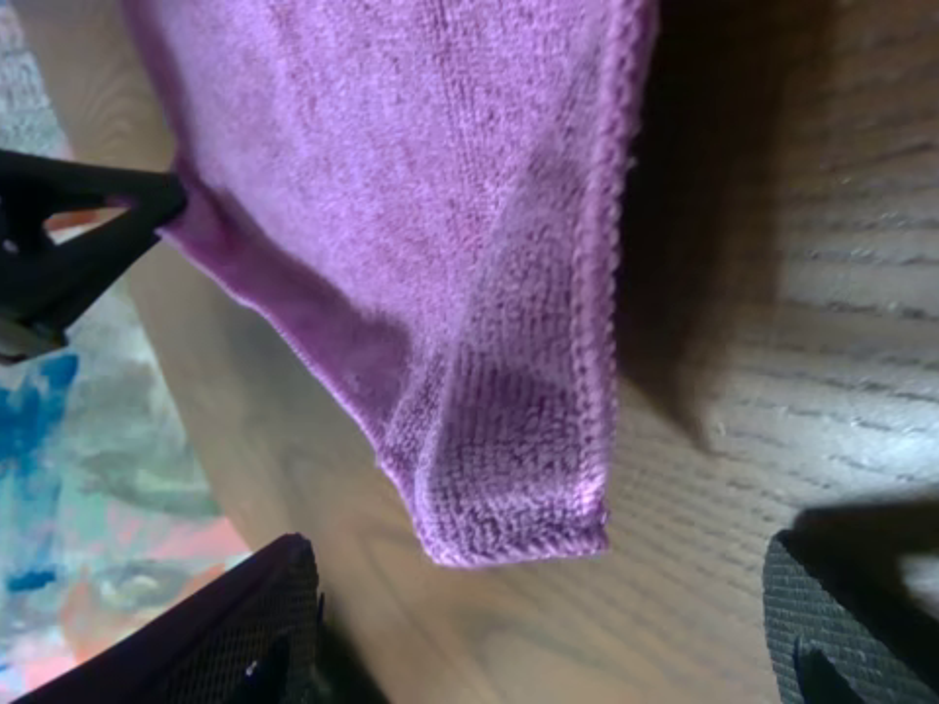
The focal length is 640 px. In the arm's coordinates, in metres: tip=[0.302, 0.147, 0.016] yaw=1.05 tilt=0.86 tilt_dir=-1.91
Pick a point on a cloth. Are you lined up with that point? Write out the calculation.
Cloth: at (405, 128)
Spot straight below the gripper: (570, 553)
Offset right in the picture ~ -0.071 m
Offset up in the picture ~ 0.049 m
Picture right, in the arm's axes = (cos(yaw), sin(yaw)) = (cos(1.05), sin(1.05)) = (0.498, 0.867)
Picture up, in the arm's axes = (-sin(yaw), cos(yaw)) = (-0.867, 0.498)
Move = offset right * picture right + offset up * picture up = -0.071 * (0.498, 0.867) + 0.049 * (-0.867, 0.498) = (-0.078, -0.037) m
New position = tip + move = (0.302, 0.147) + (-0.078, -0.037) = (0.224, 0.110) m
Distance to move = sqrt((-0.078)**2 + (-0.037)**2) = 0.086 m
Lined up (within 0.02 m)? 0.086 >= 0.02, so no
